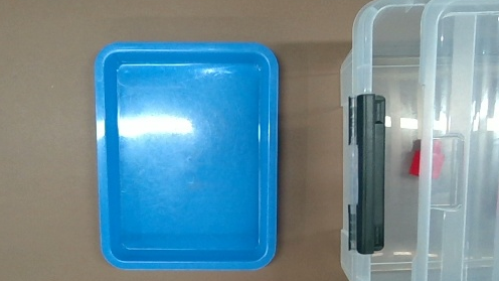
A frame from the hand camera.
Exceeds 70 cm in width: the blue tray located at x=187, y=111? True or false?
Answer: False.
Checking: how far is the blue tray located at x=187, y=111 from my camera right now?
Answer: About 59.3 cm.
